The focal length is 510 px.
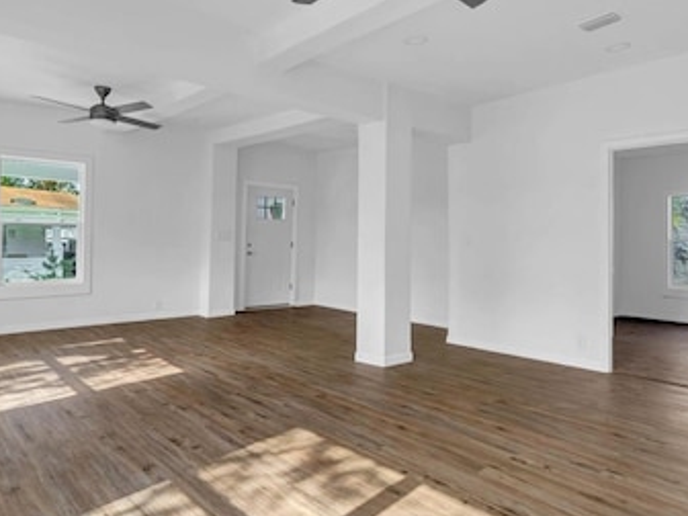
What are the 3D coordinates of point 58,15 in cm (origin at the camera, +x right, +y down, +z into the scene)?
(-169, -144, 303)

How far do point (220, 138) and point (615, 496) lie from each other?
6.26 meters

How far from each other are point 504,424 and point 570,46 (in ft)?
9.41

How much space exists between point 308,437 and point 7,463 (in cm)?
160

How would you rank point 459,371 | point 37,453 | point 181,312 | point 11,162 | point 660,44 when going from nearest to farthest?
point 37,453
point 660,44
point 459,371
point 11,162
point 181,312

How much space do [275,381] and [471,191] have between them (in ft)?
10.00

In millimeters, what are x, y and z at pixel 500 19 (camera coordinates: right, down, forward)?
(1063, -1608, 3387)

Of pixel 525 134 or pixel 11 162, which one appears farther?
pixel 11 162

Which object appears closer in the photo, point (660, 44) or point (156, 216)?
point (660, 44)

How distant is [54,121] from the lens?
626 centimetres

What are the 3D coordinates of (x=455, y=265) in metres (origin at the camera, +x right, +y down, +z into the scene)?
(1.31, 0.08, 5.88)

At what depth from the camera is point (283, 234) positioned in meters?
8.78

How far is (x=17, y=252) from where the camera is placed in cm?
621

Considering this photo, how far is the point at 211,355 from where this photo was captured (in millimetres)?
5202

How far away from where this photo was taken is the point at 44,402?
3691mm

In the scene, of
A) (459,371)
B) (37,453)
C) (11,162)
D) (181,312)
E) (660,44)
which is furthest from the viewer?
(181,312)

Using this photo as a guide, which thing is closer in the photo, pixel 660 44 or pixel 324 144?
pixel 660 44

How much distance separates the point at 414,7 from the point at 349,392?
275 centimetres

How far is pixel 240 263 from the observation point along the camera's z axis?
828cm

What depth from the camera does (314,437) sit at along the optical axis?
310 centimetres

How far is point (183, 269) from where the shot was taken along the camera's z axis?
748 centimetres

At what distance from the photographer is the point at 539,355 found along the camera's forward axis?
16.6 feet

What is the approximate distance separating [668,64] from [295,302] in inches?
251
